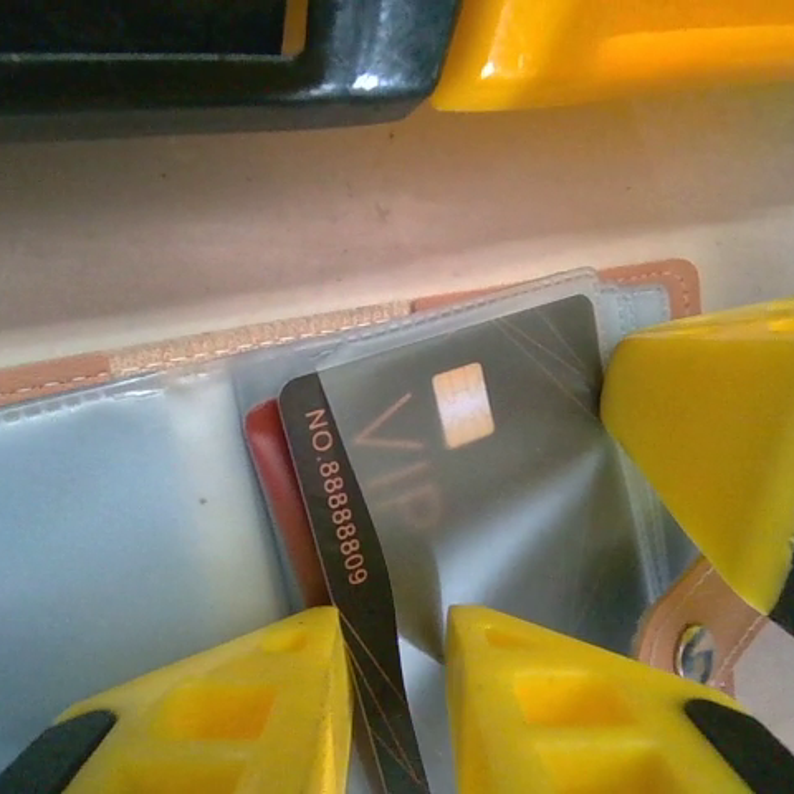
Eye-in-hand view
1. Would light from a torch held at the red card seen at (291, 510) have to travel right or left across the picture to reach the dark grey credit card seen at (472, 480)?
right
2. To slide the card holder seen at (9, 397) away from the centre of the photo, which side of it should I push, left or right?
right
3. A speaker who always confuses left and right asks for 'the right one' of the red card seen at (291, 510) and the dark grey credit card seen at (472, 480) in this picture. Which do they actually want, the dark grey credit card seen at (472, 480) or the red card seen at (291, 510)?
the red card
